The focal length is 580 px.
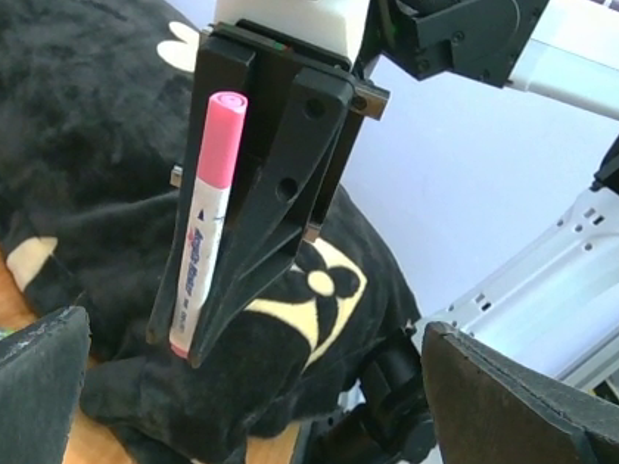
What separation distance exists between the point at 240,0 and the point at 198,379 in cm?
22.8

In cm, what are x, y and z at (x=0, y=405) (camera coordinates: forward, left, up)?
(9.4, 5.3, -3.0)

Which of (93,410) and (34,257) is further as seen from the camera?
(34,257)

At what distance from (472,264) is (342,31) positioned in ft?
1.977

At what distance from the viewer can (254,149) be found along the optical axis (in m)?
0.241

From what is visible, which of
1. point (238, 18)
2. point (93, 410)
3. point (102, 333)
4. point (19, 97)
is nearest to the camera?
point (238, 18)

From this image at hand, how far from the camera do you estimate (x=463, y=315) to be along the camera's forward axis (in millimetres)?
484

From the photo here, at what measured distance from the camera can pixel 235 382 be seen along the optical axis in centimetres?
36.0

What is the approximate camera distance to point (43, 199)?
0.435m

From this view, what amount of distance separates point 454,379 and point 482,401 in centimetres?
1.5

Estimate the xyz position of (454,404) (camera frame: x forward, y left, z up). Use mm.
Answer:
(123, -31, -37)

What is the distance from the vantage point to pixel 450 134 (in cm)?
74.6

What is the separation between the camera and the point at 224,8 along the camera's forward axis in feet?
0.742

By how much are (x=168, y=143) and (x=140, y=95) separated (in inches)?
2.06

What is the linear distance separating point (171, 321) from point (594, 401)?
6.81 inches

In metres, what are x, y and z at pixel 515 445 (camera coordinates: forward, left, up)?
(0.096, -0.033, -0.035)

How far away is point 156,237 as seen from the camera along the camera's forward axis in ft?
1.319

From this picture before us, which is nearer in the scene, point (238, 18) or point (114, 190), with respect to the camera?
point (238, 18)

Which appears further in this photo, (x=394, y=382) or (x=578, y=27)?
(x=394, y=382)

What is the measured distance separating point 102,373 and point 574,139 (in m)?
0.612

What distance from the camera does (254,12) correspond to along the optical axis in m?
0.223

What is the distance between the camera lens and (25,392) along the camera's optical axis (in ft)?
0.343

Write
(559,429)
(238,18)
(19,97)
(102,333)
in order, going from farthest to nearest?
(19,97) → (102,333) → (238,18) → (559,429)
